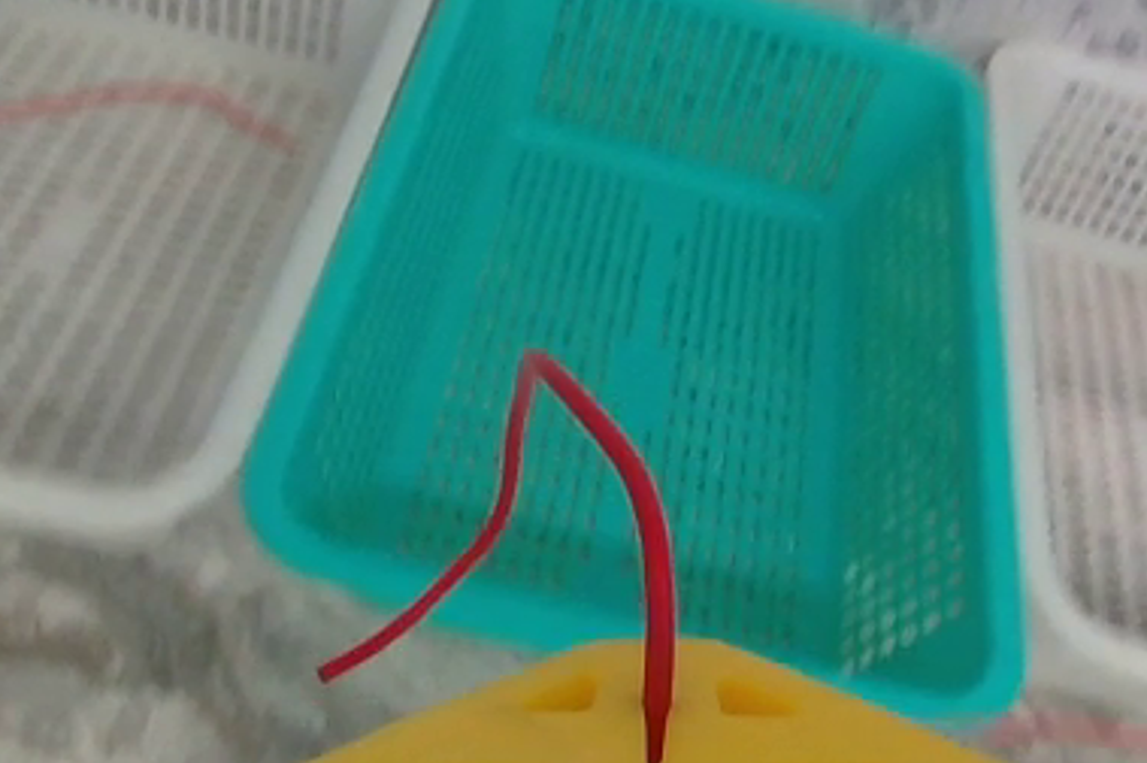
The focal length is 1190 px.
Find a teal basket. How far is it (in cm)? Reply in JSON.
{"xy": [652, 174], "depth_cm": 64.1}
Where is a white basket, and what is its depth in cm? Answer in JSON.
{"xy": [59, 361], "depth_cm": 48.7}
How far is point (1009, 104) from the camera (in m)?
0.590
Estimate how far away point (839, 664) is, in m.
0.474
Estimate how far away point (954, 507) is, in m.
0.446
